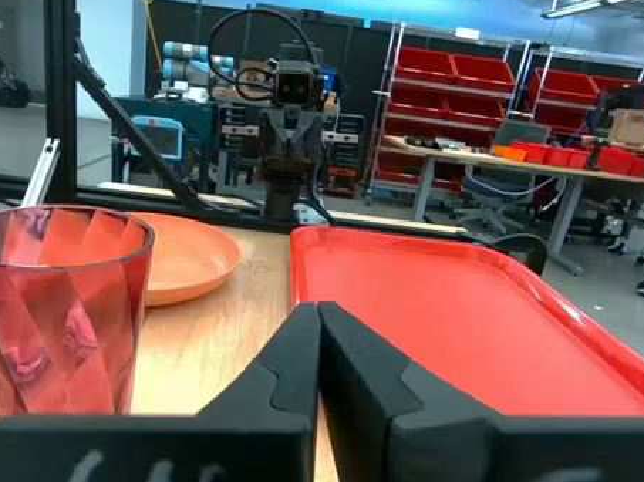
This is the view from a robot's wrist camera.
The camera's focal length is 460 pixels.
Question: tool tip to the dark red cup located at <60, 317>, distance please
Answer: about 5.1in

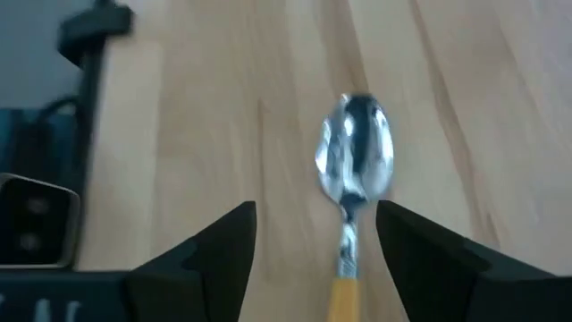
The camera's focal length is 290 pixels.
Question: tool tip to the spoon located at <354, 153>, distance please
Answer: about 2.1in

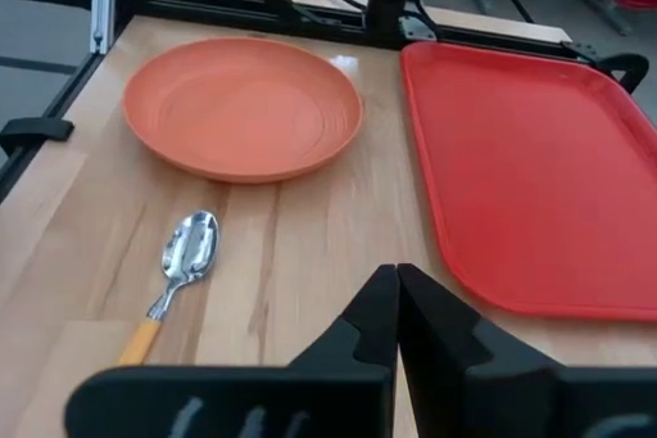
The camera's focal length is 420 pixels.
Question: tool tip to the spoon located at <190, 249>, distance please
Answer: about 10.1in

